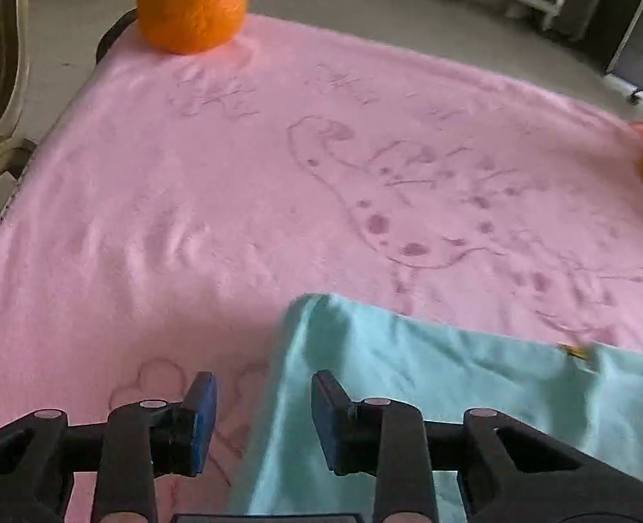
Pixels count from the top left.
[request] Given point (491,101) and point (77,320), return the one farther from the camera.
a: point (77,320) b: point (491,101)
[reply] b: point (491,101)
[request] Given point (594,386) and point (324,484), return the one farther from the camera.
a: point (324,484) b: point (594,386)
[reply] b: point (594,386)
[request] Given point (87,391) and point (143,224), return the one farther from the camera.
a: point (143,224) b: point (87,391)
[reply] a: point (143,224)
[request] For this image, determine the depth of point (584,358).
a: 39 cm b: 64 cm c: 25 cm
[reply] c: 25 cm
